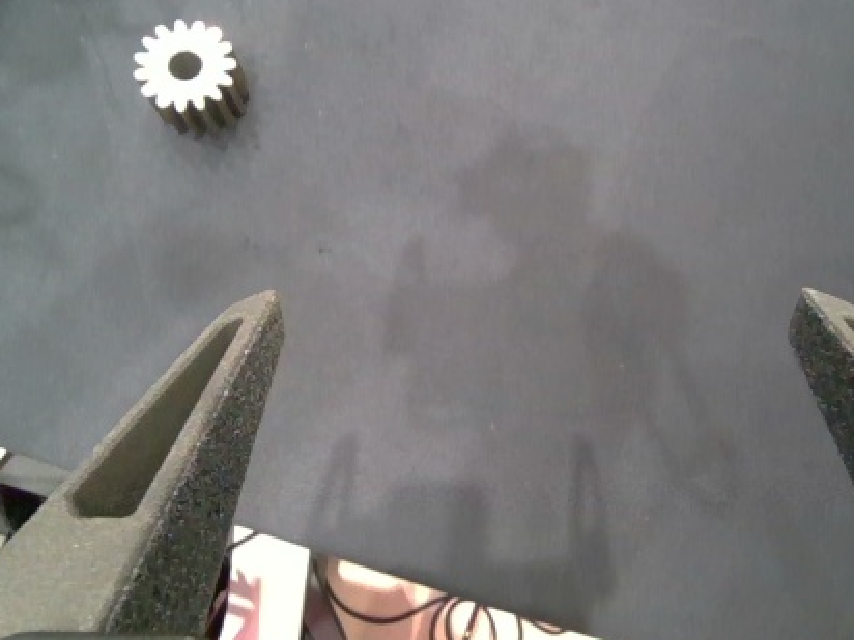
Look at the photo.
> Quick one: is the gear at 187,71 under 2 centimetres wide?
no
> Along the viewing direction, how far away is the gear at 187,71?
29.3 centimetres
